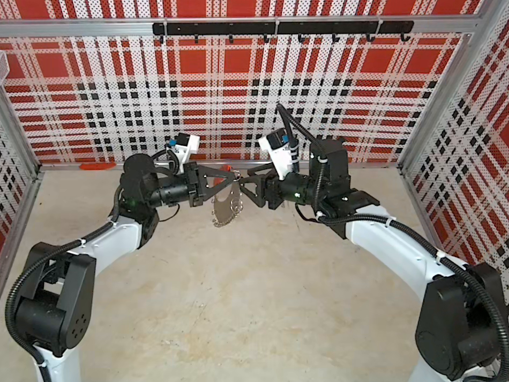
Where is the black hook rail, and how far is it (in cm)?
(371, 28), 90.5 cm
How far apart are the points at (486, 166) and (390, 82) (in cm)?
32.1
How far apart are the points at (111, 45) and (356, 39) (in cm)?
61.1
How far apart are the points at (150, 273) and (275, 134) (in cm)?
48.5
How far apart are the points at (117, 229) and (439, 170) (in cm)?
94.3
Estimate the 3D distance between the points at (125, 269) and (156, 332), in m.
0.189
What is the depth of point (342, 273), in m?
0.998
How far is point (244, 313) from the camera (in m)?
0.934
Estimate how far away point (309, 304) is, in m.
0.951
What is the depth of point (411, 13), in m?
0.918
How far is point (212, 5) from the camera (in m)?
0.902
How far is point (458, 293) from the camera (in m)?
0.471
